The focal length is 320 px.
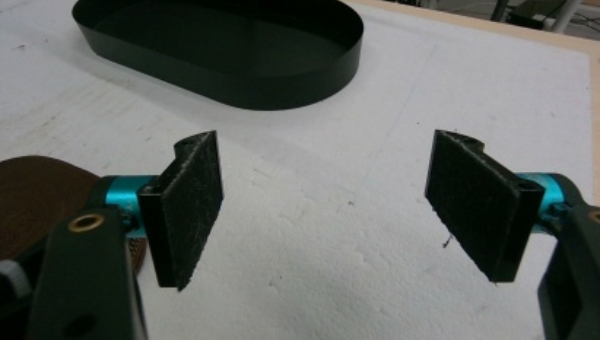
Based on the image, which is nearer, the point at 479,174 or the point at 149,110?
the point at 479,174

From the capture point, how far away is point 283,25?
1.082 ft

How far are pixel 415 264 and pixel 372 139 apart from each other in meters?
0.091

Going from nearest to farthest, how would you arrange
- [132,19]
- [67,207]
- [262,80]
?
[67,207], [262,80], [132,19]

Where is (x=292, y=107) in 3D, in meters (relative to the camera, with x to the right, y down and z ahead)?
(-0.005, -0.047, 0.240)

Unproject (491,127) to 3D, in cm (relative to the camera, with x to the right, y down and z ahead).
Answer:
(13.5, -3.0, 22.2)

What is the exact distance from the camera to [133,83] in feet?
0.881

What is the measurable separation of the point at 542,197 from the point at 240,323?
125 mm

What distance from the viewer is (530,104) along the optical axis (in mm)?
238

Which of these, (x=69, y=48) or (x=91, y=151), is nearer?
(x=91, y=151)

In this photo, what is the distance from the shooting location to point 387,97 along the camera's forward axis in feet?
0.813

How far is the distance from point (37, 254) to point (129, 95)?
22.5 cm

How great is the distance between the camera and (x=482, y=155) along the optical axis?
8.9 centimetres

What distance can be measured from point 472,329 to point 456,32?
0.932 feet

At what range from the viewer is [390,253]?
162mm

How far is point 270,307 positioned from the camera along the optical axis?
0.146 m

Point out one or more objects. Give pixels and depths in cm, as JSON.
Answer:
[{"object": "tray", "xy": [282, 88], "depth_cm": 22.6}, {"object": "pouch", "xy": [27, 191], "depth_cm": 15.9}]

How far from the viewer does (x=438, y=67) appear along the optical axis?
0.274 m
